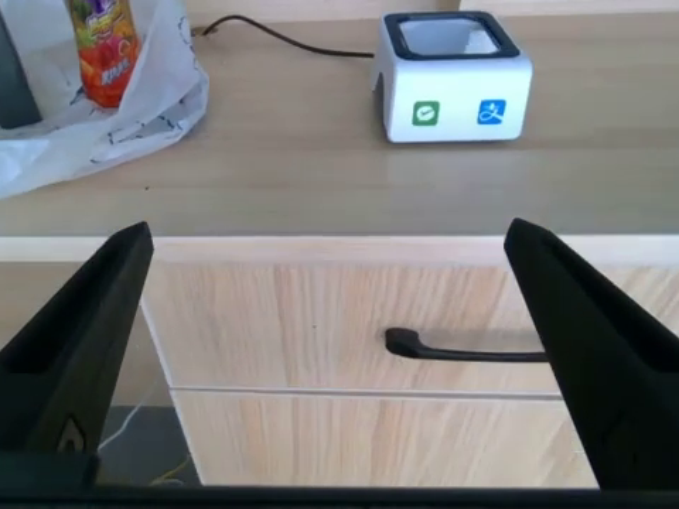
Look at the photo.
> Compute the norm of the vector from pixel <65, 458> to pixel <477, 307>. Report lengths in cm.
24.8
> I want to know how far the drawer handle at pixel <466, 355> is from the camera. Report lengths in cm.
28.7
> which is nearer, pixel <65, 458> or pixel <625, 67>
pixel <65, 458>
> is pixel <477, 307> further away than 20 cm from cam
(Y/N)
Y.
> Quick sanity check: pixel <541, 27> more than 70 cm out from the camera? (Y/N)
N.
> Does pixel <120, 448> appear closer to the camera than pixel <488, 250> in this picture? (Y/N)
N.
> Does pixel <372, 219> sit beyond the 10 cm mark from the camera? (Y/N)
Y.
